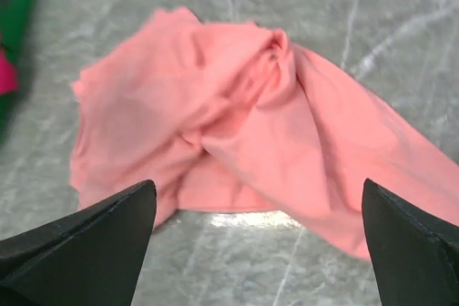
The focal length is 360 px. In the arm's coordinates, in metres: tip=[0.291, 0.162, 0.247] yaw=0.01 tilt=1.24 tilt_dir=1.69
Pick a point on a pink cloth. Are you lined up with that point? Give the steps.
Pink cloth: pixel (192, 75)
Going straight down, the gripper lands at: (333, 237)
Offset right in the picture ≈ -0.148 m
Offset up in the picture ≈ 0.185 m
Picture right, in the arm's axes = (cos(yaw), sin(yaw)) = (cos(0.01), sin(0.01)) = (1.000, 0.010)
Picture up, in the arm's axes = (-sin(yaw), cos(yaw)) = (-0.010, 1.000)
Move = offset right × picture right + offset up × picture up = -0.148 × (1.000, 0.010) + 0.185 × (-0.010, 1.000) = (-0.150, 0.184) m
Target = tip + move = (0.291, 0.162) + (-0.150, 0.184) = (0.141, 0.346) m
Distance to move = √((-0.150)² + 0.184²) = 0.237 m
Lined up (within 0.02 m)? 0.237 ≥ 0.02, so no
